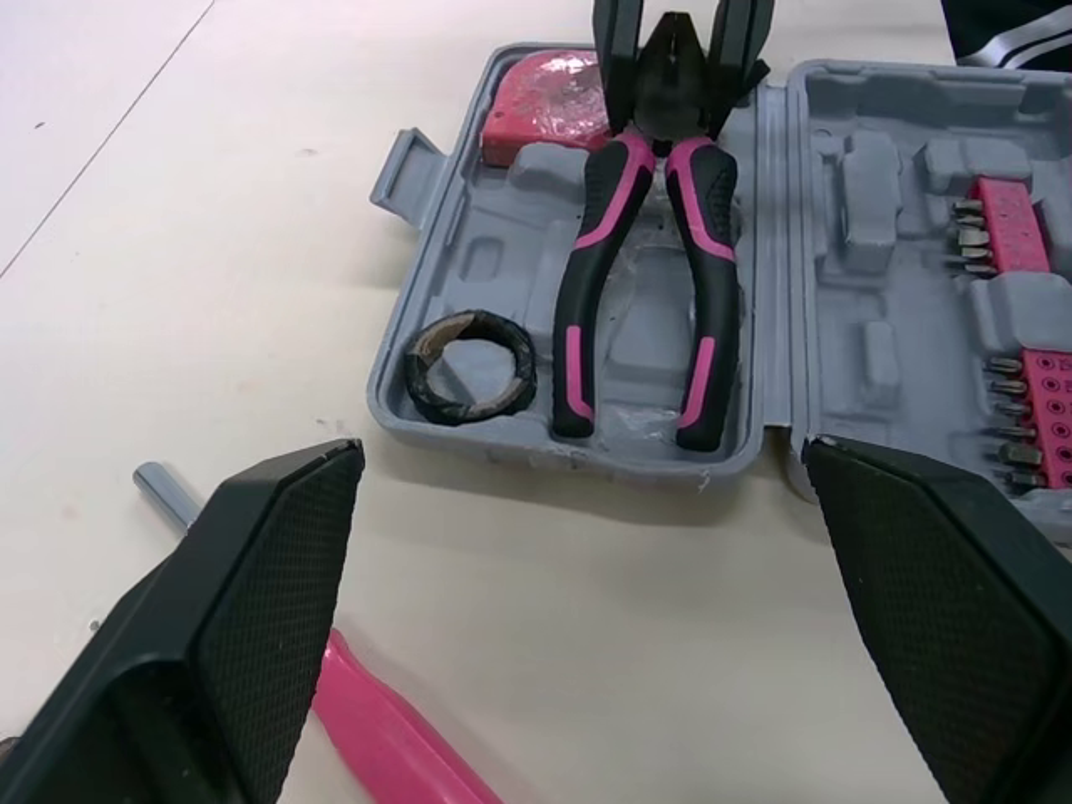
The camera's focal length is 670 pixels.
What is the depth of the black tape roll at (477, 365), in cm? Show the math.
Actual size ~ 4.2 cm
Edge pixels: (405, 381), (533, 353)
Size in the image = sqrt((533 - 405)**2 + (381 - 353)**2) = 131 px
Depth = focal length * actual size / size in the image = 670 * 4.2 / 131 = 21.5 cm
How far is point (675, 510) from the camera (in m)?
0.200
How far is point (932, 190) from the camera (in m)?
0.245
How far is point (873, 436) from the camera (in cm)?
20.0
